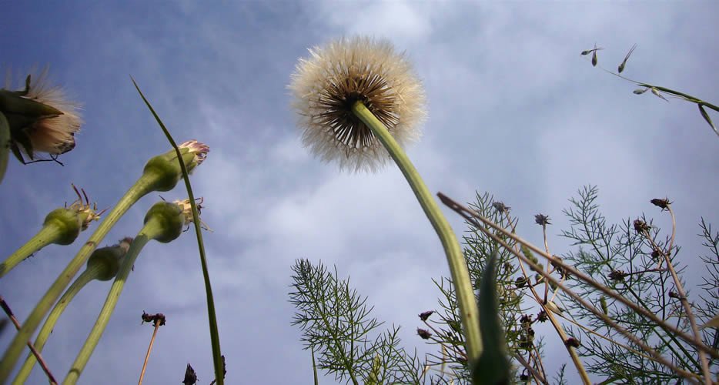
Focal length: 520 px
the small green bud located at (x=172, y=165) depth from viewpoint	18.6 cm
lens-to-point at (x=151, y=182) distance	18.0 cm
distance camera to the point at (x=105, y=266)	17.0 cm
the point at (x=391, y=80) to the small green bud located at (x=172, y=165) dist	13.2 cm
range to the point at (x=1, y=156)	12.6 cm
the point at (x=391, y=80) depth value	27.4 cm
